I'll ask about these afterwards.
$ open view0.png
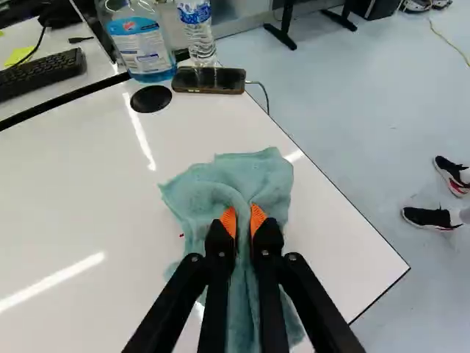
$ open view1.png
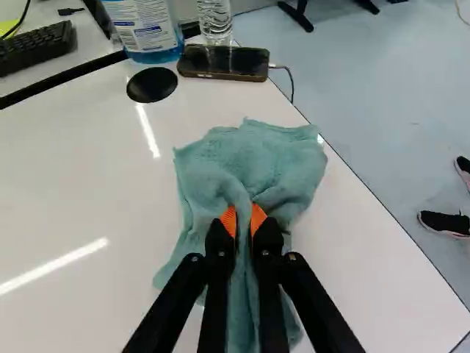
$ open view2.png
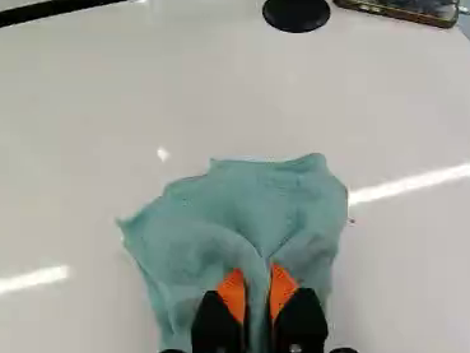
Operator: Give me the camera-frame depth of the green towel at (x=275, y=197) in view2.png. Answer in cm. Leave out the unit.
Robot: 17.4
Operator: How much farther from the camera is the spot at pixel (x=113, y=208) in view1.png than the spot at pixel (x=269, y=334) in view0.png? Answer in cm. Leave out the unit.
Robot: 14.0
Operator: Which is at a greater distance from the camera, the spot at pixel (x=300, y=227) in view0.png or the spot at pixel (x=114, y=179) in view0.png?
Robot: spot at pixel (x=114, y=179) in view0.png
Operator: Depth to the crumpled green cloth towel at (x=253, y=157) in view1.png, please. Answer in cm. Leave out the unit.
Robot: 17.3
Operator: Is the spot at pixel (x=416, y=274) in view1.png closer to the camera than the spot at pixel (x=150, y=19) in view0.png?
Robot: yes
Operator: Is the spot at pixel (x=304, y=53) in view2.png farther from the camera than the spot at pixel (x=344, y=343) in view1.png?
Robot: yes
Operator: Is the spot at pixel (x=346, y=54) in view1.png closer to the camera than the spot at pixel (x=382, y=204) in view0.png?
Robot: no
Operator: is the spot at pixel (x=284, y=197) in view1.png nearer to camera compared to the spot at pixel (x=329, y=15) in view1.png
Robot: yes
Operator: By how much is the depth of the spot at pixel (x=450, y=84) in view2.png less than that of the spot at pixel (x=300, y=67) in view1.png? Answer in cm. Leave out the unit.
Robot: 115.8
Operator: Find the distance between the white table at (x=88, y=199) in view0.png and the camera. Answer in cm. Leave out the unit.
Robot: 27.6
